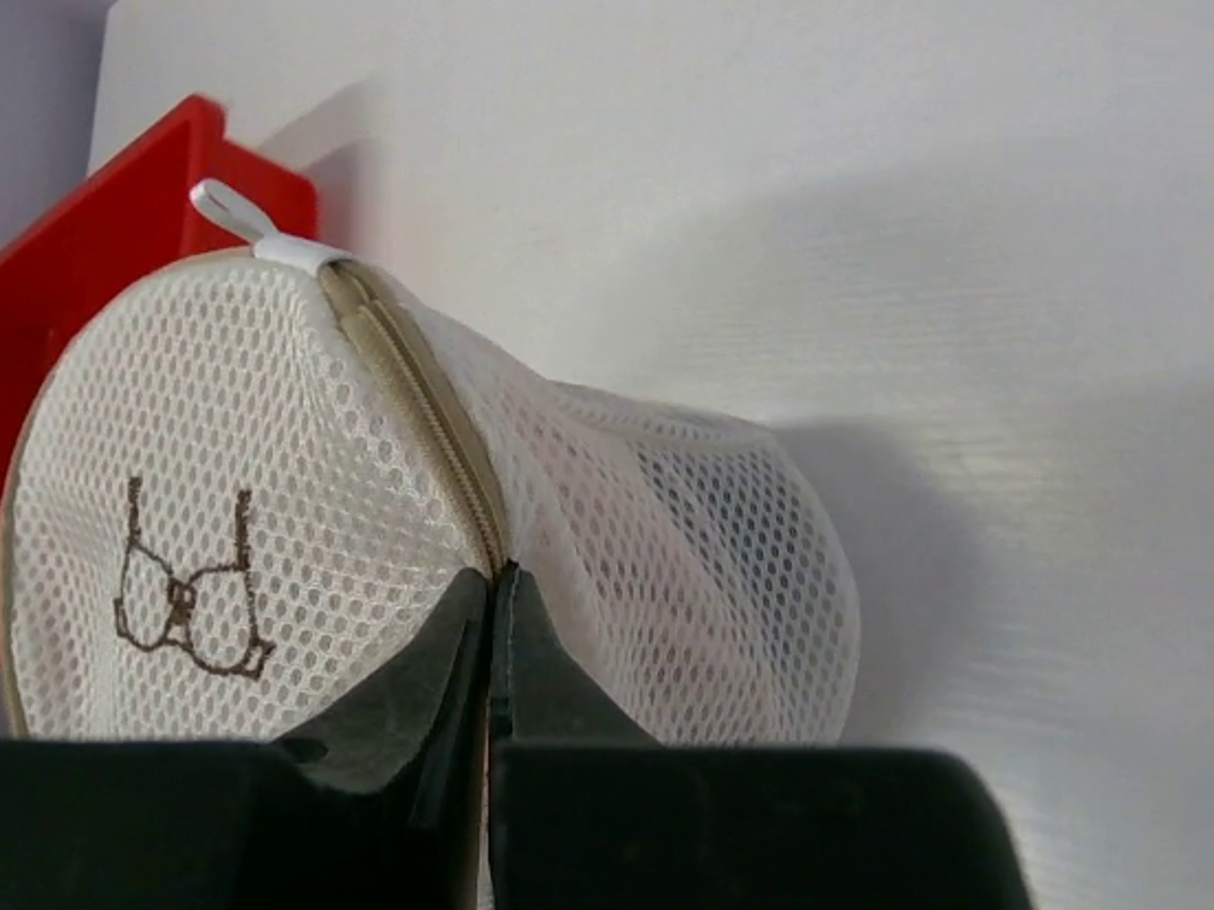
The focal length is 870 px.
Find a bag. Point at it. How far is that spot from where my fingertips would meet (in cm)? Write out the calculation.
Where the fingertips would meet: at (497, 588), depth ≈ 14.9 cm
Bag: at (273, 451), depth ≈ 17.2 cm
Forward = object depth − fingertip depth = 17.2 − 14.9 = 2.3 cm
Right of the fingertips ≈ -4.5 cm
Down from the fingertips ≈ -2.4 cm
Total distance = √(forward² + right² + down²) = √(2.3² + (-4.5)² + (-2.4)²) = 5.6 cm
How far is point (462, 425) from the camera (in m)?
0.152
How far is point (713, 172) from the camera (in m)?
0.301
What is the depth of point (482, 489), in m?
0.148
